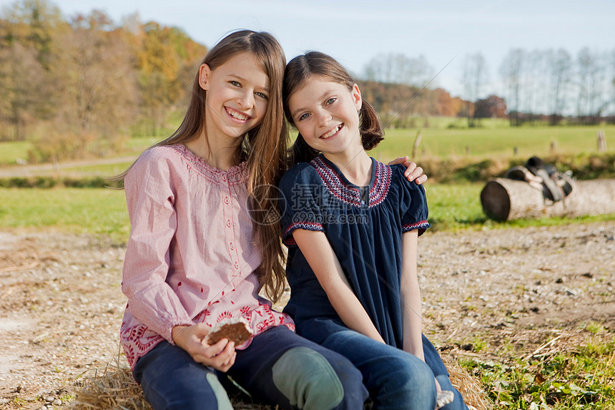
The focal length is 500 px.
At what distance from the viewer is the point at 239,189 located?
2475 millimetres

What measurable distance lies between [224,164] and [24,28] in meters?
57.8

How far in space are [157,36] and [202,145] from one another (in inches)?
2530

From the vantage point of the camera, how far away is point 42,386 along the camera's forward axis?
3152 millimetres

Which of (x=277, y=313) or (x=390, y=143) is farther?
(x=390, y=143)

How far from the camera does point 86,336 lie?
4.03m

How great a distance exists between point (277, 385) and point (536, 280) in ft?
12.6

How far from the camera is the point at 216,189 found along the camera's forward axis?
7.84 ft

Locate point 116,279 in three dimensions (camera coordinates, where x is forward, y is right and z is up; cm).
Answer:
(569, -218, -85)

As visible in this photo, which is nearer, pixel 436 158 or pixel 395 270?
pixel 395 270

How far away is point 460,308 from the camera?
4.21 metres

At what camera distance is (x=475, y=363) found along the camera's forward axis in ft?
10.5

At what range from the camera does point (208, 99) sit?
2449 mm

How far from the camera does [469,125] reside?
1708 inches

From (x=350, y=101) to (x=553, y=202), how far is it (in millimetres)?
7245

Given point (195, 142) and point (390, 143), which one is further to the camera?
point (390, 143)

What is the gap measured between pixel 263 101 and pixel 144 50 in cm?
5786

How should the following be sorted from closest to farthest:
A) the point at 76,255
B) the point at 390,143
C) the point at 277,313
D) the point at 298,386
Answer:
the point at 298,386 < the point at 277,313 < the point at 76,255 < the point at 390,143

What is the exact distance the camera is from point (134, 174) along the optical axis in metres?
2.22

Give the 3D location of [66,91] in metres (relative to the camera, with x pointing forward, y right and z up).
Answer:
(39.28, -19.02, 8.91)

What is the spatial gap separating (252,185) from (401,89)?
24.0m

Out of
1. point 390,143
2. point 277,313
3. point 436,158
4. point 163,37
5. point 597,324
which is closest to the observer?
point 277,313

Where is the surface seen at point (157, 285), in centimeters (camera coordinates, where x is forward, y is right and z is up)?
(204, -61, -33)
